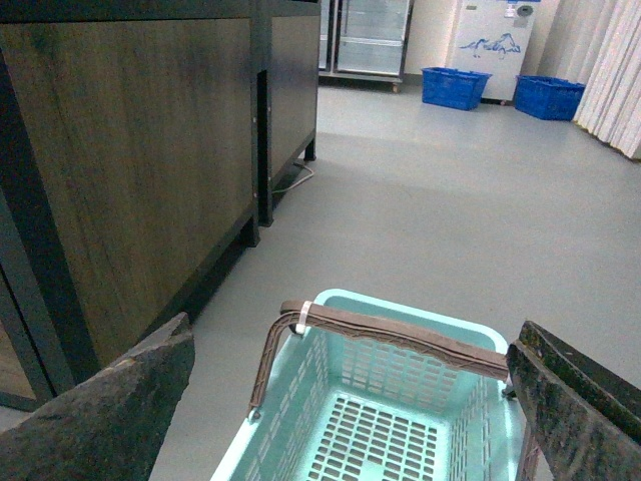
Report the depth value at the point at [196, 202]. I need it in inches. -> 28.1 in, roughly.
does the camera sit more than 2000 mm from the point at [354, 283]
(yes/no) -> No.
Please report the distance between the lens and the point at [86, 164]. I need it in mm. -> I'd estimate 433 mm.
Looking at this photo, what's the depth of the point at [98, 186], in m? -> Approximately 0.457 m.
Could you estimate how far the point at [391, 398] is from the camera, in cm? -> Maybe 65.5 cm.
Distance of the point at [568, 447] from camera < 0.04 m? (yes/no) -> No.
